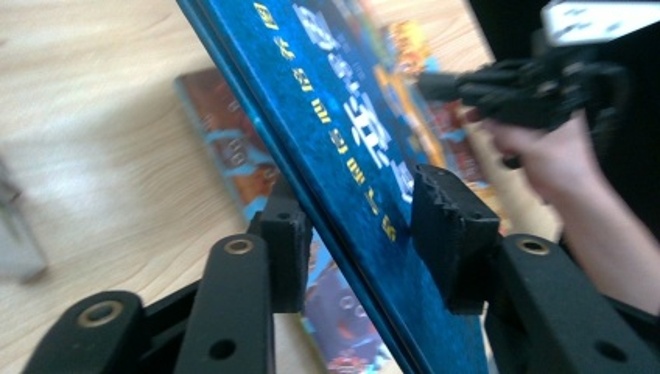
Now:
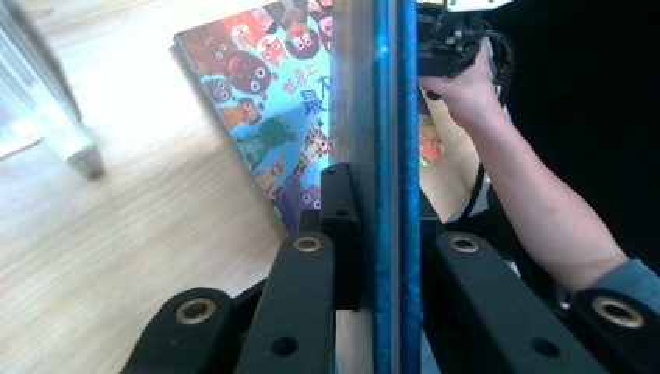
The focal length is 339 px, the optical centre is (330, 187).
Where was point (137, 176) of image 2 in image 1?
[101, 277]
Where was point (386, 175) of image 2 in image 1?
moved
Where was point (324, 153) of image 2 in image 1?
hidden
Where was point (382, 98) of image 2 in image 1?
moved
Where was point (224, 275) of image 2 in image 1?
out of view
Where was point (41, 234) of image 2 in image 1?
out of view
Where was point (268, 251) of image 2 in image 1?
out of view
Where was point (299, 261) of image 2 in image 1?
on the gripper
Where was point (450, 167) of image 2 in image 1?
hidden
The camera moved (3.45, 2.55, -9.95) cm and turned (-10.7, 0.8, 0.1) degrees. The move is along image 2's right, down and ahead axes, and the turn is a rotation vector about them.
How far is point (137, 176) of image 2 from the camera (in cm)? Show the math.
Same point in image 1: (101, 277)
Lens distortion: small
Without the rotation = (101, 277) rotated by (10.7, -0.8, -0.1) degrees = (101, 213)
Shift in y = 213 - 176 = 37 px
Pixels from centre = 213 - 187 = 26 px
Depth = (focal length * move down - pixels from centre * move ahead) / shift = (339 * 2.55 - 26 * (-9.95)) / 37 = (864.45 - (-258.7)) / 37 = 1123.15 / 37 = 30.4 cm
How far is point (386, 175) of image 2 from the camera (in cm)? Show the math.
Same point in image 1: it moved, so can't triangulate
Estimated depth ~ 7.0 cm
